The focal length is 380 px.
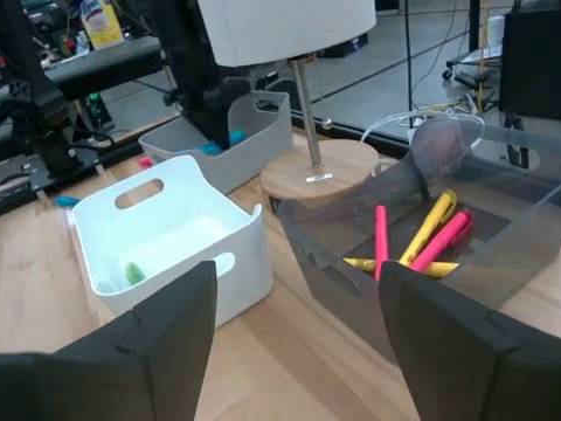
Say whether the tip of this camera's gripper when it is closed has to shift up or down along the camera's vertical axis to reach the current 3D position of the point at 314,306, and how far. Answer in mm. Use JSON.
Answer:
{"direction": "down", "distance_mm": 60}

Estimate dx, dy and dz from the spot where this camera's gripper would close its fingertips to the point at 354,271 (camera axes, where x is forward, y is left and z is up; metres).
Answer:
(0.114, -0.037, -0.017)

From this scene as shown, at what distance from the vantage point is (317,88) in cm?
384.9

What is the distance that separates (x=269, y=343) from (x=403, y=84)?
3437 mm

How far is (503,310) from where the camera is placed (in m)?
0.272

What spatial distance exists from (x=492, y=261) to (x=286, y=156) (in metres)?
0.297

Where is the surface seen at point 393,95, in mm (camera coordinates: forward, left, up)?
(3182, -937, 959)

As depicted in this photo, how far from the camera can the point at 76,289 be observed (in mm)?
406

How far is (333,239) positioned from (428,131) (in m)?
0.134

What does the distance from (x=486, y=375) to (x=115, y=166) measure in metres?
0.745

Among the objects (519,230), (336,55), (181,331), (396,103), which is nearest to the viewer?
(181,331)

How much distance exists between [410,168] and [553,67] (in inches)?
80.91

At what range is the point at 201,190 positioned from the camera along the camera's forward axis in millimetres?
427

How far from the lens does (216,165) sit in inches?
18.85

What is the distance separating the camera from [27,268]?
46.9 cm

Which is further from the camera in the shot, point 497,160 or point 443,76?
point 443,76

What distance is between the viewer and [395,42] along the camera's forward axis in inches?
181.05

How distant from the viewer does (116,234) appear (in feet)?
1.360

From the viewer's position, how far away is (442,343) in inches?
3.03

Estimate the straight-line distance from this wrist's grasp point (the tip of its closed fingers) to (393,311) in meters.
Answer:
0.027

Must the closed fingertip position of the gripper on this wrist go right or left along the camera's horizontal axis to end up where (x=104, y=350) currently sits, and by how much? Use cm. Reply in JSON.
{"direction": "left", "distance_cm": 3.3}

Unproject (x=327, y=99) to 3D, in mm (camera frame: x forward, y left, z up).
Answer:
(3472, -429, 1009)

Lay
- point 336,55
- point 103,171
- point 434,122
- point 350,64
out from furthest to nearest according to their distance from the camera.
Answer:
1. point 336,55
2. point 350,64
3. point 103,171
4. point 434,122

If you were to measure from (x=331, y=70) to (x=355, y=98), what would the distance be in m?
1.095

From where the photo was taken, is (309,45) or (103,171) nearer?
(309,45)

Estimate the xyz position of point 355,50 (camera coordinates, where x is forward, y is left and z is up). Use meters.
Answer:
(4.711, -0.929, 1.977)

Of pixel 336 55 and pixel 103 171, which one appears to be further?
pixel 336 55
